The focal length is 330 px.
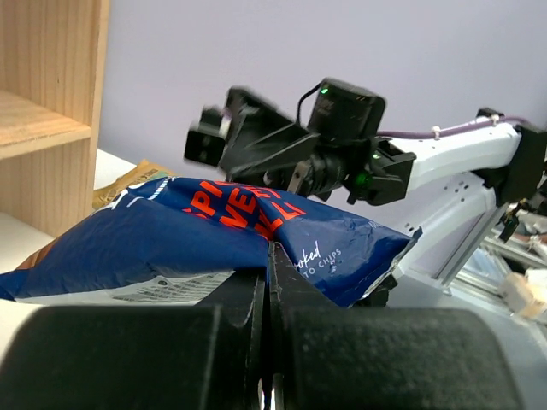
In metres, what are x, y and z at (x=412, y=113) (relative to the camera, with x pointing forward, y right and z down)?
(0.723, 0.300, -0.207)

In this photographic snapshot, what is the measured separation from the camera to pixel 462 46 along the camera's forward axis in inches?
25.75

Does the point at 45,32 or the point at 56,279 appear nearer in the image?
the point at 56,279

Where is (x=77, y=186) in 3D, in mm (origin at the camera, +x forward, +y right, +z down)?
(489, -292, -32)

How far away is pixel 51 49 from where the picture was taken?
1.359ft

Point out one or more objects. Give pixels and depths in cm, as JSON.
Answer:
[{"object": "bag", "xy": [214, 231], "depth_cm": 12.7}]

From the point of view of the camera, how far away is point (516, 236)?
1330 millimetres

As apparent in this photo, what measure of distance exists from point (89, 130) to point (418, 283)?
29.54 inches

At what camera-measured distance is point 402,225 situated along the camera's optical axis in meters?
0.520

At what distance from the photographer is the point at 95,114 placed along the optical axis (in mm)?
440

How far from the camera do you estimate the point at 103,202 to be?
578mm

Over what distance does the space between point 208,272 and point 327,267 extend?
4.8cm

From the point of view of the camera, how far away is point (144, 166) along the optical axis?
2.320 feet

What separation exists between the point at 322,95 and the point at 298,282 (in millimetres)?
267

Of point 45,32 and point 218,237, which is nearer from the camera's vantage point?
point 218,237

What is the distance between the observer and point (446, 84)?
2.254ft

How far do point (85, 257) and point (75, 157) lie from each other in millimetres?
401

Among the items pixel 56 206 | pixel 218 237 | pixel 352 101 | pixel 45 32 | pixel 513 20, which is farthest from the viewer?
pixel 513 20
